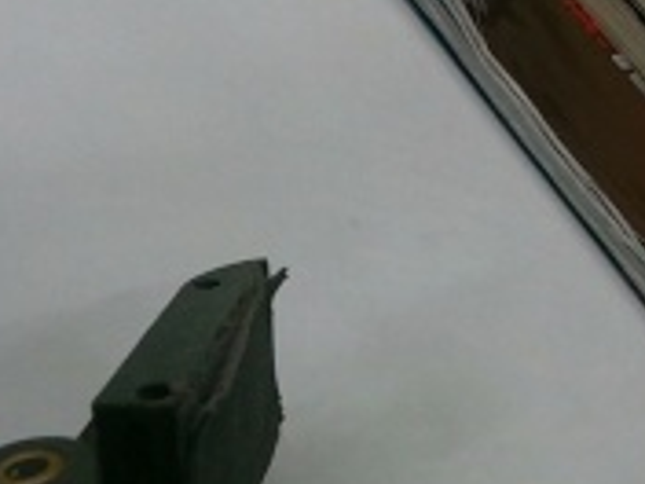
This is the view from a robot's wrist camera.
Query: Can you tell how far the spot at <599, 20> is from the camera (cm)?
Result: The depth is 25.7 cm.
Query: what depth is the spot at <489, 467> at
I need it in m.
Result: Approximately 0.139 m.
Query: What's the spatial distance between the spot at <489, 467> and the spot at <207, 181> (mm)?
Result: It's about 76 mm.
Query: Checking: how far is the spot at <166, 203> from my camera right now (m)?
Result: Depth: 0.151 m.
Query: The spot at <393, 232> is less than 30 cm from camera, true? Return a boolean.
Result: true
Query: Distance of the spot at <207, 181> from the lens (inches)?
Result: 6.2 in from the camera.
